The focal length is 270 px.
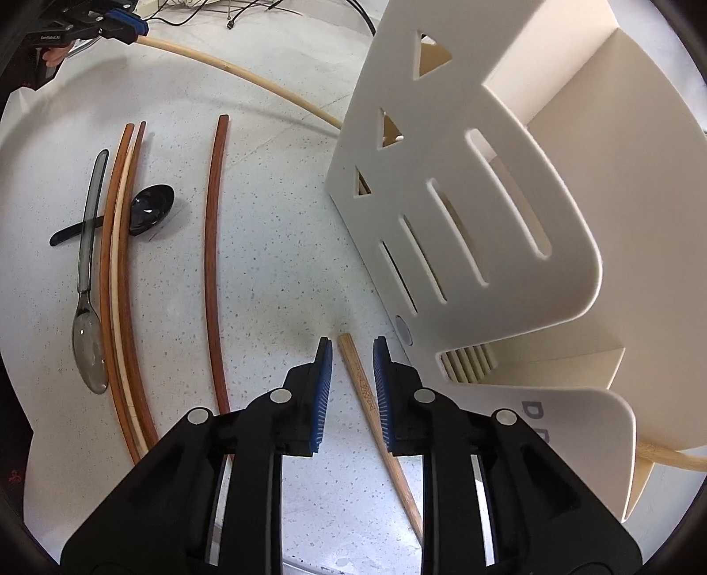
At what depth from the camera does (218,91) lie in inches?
7.03

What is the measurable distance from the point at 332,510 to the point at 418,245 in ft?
0.483

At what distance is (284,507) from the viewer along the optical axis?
105 mm

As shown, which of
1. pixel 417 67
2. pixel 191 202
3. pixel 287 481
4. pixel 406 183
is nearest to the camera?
pixel 417 67

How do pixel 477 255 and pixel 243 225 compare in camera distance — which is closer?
pixel 477 255

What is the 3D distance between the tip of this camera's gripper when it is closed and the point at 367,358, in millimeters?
16

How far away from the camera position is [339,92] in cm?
20.5

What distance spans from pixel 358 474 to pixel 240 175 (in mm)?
196

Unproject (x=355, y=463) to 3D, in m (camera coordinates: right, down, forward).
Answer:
(0.002, 0.100, 0.122)

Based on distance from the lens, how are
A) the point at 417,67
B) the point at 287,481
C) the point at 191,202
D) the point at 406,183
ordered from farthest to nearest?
the point at 191,202 > the point at 287,481 > the point at 406,183 > the point at 417,67

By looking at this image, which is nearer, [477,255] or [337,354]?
[477,255]

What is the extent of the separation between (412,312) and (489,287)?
50mm

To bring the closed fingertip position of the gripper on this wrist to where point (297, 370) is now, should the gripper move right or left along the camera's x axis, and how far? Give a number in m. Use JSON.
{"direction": "left", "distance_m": 0.020}

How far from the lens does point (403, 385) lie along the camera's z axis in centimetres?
8.4

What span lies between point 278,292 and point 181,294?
56mm

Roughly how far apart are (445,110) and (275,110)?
0.574 ft

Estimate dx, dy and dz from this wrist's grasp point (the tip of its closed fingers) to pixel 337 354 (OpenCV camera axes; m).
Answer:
(-0.008, 0.003, 0.010)

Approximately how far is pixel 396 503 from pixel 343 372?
92 mm

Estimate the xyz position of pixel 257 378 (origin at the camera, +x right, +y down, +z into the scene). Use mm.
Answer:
(-48, 51, 126)

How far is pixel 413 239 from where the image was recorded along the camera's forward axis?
0.326ft

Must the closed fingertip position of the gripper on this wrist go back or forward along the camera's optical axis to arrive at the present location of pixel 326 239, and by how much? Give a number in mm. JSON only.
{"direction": "forward", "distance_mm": 28}

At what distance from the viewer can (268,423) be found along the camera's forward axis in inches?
2.49

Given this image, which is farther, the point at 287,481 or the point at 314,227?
the point at 314,227

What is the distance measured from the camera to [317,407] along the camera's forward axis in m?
0.076

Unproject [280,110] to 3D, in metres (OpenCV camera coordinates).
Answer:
(-0.058, -0.138, 0.183)

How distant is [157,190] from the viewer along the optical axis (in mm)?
126

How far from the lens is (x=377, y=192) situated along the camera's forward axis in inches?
4.32
